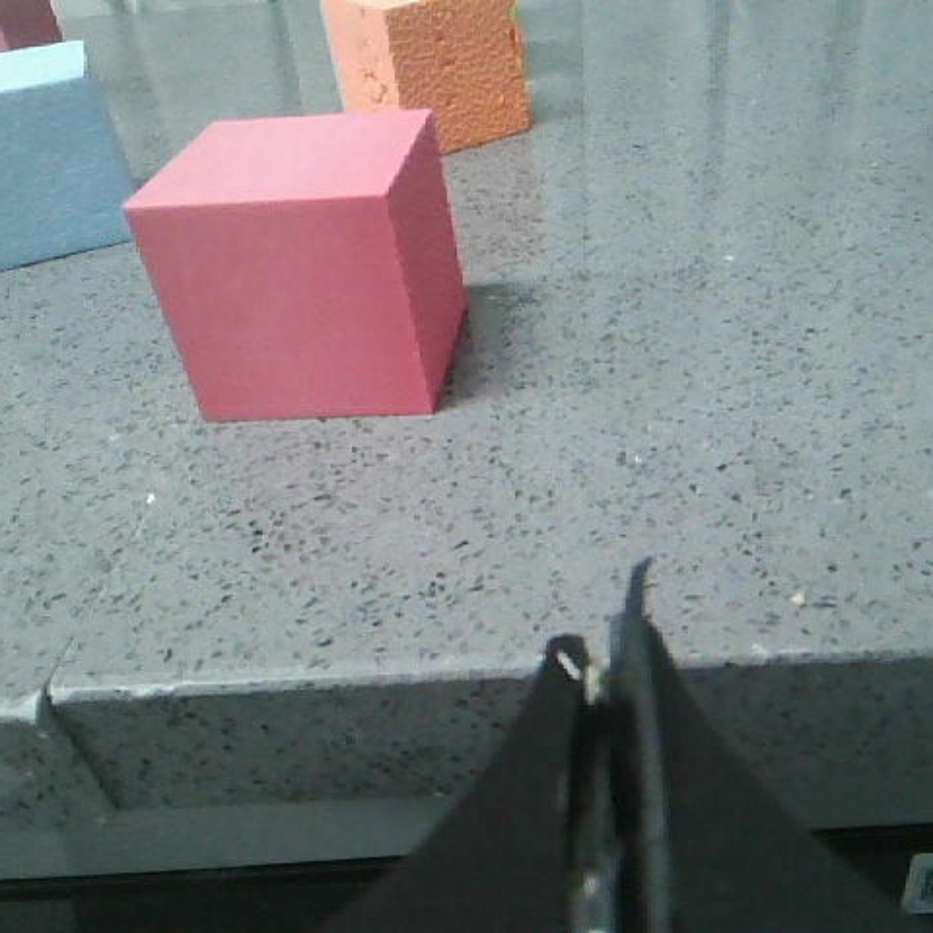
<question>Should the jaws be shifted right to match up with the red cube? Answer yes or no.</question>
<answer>no</answer>
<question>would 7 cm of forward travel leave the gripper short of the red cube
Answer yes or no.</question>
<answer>yes</answer>
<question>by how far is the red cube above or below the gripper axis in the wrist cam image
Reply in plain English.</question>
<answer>Looking through the wrist camera, the vertical separation between the gripper's forward line and the red cube is 3.2 cm up.</answer>
